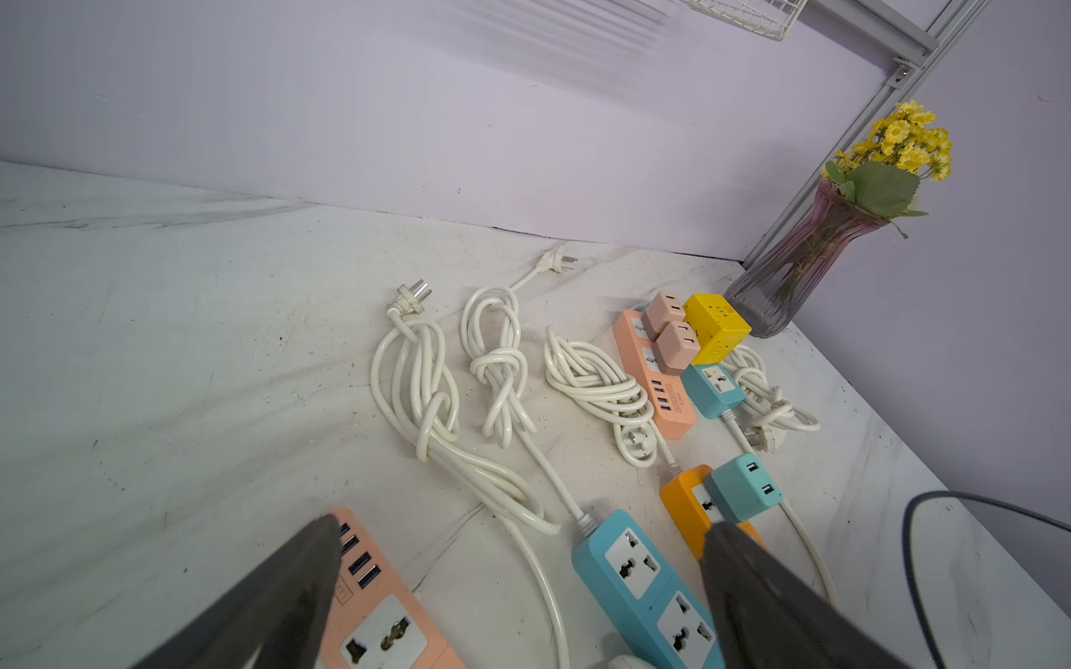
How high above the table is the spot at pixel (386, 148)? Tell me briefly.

The spot at pixel (386, 148) is 8.7 cm above the table.

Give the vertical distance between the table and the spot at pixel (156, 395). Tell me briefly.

The spot at pixel (156, 395) is 0.0 cm above the table.

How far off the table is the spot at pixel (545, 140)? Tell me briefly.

Relative to the table, the height of the spot at pixel (545, 140) is 13.8 cm.

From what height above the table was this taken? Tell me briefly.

The camera is 29.9 cm above the table.

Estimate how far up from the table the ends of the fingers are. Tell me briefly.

The fingertips are 20.2 cm off the table.

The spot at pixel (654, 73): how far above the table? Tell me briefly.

Measured up from the table, the spot at pixel (654, 73) is at 24.5 cm.

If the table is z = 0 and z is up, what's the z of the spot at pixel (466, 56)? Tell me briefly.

The spot at pixel (466, 56) is 20.0 cm above the table.

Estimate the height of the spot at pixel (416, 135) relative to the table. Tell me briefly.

The spot at pixel (416, 135) is 10.8 cm above the table.

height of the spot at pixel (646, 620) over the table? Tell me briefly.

Relative to the table, the height of the spot at pixel (646, 620) is 2.7 cm.

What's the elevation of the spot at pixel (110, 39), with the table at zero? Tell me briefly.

Measured up from the table, the spot at pixel (110, 39) is at 13.2 cm.

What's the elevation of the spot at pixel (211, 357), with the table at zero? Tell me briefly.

Relative to the table, the height of the spot at pixel (211, 357) is 0.0 cm.

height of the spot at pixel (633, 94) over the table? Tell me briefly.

Relative to the table, the height of the spot at pixel (633, 94) is 21.7 cm.

